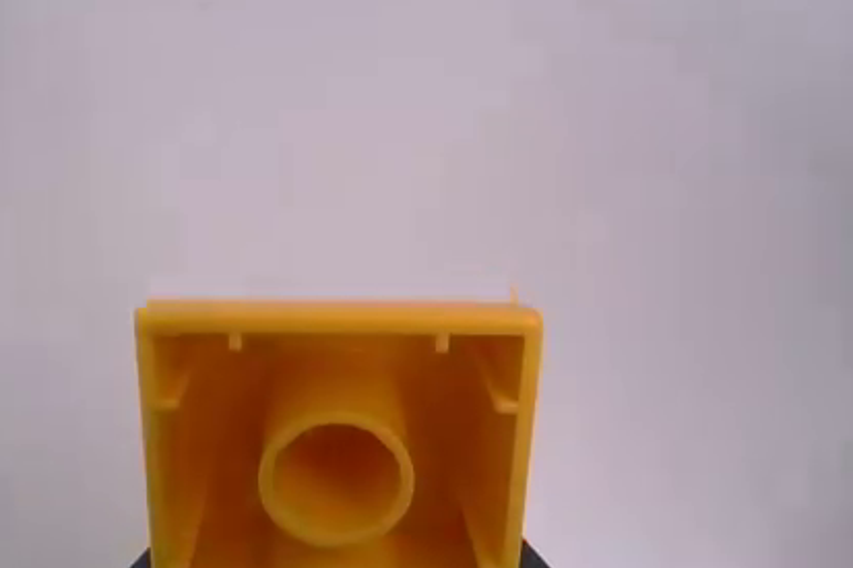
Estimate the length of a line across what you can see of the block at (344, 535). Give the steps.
Actual size ≈ 3.1 cm
Opposite edges: (151, 535), (521, 535)
Size in pixels = 521 − 151 = 370 px
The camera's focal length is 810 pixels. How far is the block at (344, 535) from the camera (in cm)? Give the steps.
Depth = focal length × actual size ÷ size in pixels = 810 × 3.1 ÷ 370 = 6.8 cm
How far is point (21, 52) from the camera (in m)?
0.322
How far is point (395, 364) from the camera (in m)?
0.071
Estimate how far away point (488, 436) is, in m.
0.069
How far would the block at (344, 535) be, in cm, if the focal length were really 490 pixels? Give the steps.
Depth = focal length × actual size ÷ size in pixels = 490 × 3.1 ÷ 370 = 4.1 cm
